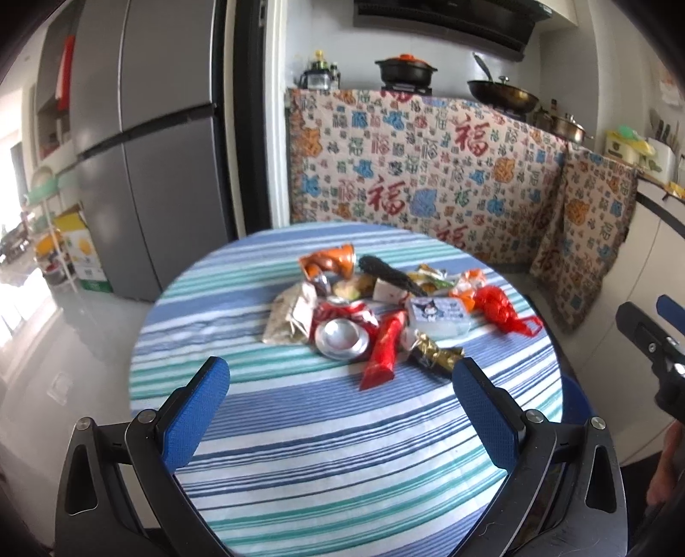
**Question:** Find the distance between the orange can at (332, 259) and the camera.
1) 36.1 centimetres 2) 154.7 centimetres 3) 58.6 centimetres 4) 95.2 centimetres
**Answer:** 1

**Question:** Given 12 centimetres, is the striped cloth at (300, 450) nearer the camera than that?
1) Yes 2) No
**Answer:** 2

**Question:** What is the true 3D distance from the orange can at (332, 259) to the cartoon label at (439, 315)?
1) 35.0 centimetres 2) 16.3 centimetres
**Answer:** 2

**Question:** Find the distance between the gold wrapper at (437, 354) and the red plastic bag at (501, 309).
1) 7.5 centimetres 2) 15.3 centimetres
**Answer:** 2

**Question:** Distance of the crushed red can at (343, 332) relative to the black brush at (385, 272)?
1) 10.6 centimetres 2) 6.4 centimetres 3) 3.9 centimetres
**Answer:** 1

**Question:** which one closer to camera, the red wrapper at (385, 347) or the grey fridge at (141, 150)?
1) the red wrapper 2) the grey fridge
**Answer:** 1

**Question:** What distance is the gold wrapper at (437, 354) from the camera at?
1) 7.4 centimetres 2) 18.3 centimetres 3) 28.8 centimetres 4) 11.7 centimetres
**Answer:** 3

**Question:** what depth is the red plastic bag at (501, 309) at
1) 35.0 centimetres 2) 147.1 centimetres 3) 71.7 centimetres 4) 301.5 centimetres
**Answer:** 1

